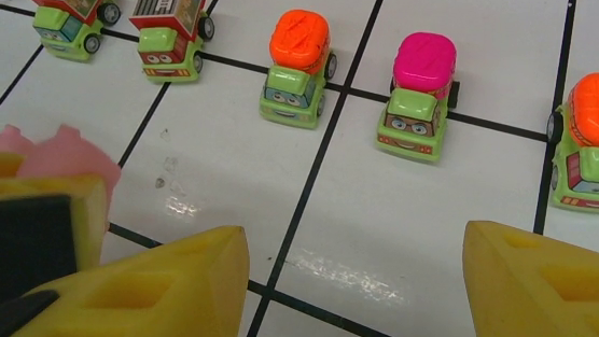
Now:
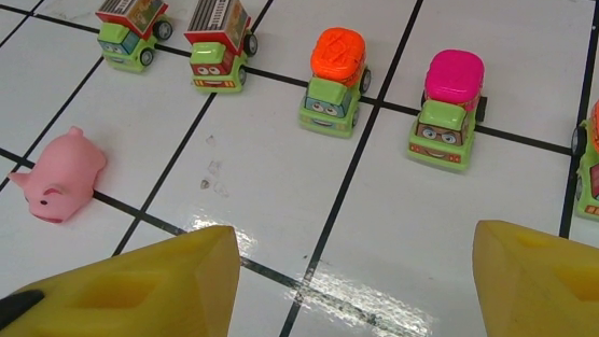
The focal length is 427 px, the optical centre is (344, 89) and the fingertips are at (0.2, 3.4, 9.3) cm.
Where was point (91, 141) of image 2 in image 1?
[30, 140]
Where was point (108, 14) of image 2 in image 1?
out of view
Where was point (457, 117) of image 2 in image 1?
[428, 107]
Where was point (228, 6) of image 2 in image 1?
out of view
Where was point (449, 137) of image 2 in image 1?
[420, 127]
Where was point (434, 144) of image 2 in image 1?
[404, 135]
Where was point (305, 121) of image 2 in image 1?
[266, 111]
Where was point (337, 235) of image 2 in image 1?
[303, 234]
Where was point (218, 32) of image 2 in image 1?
[167, 17]
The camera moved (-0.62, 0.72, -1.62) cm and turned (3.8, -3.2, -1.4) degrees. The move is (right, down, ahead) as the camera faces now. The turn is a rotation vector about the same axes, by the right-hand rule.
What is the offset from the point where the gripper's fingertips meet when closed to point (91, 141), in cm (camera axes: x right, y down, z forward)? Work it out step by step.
Match in image 1: (30, 140)
Lens distortion: small
Corrected for the turn = (30, 140) rotated by (-3.8, 3.2, 1.4) degrees = (61, 159)
Shift in x = 61 - 91 = -30 px
Pixels from centre = 61 - 344 = -283 px
Depth = (focal length * move right - pixels from centre * move ahead) / shift = (427 * (-0.62) - (-283) * (-1.62)) / (-30) = (-264.74 - 458.46) / (-30) = -723.2 / (-30) = 24.1 cm
Right of the camera: about -14.5 cm
Down from the camera: about 3.0 cm
Offset = (right, down, depth) - fingertips = (-14.5, 3.0, 24.1) - (0.2, 3.4, 9.3) = (-14.7, -0.4, 14.8) cm
Would the fingertips close on that exact spot? no
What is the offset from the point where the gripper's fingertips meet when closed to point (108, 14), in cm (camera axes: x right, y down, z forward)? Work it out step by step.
Match in image 1: out of view, so can't triangulate
Estimated depth: about 26.4 cm
Right of the camera: about -14.8 cm
Down from the camera: about -4.7 cm
Offset = (right, down, depth) - fingertips = (-14.8, -4.7, 26.4) - (0.2, 3.4, 9.3) = (-15.0, -8.1, 17.1) cm
Would the fingertips close on that exact spot? no
